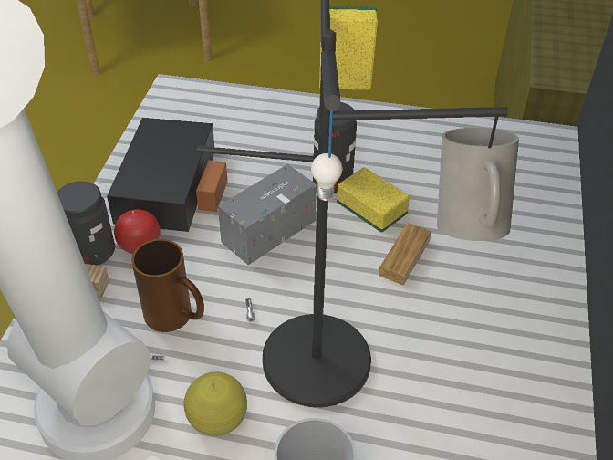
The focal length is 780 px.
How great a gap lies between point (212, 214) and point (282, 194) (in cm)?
13.9

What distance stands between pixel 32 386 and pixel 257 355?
291 millimetres

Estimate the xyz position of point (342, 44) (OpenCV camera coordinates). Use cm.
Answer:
(3.8, -19.4, 81.9)

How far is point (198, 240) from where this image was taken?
1.170 m

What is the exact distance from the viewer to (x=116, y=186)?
1.163 m

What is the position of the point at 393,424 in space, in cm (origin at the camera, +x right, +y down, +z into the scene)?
(10.6, 23.7, 95.6)

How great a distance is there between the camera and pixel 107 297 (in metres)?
1.090

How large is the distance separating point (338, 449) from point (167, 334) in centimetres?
31.3

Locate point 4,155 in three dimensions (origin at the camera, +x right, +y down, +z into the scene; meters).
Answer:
(-0.238, -0.059, 0.605)

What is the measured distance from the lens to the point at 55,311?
747mm

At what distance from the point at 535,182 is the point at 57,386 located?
2.676ft

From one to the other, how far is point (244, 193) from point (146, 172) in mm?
168

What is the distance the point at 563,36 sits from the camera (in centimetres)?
173.5

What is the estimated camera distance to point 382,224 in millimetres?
1174

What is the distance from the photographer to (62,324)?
2.507 feet

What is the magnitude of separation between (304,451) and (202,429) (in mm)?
125

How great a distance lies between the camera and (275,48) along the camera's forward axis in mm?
2714

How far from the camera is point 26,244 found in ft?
2.208
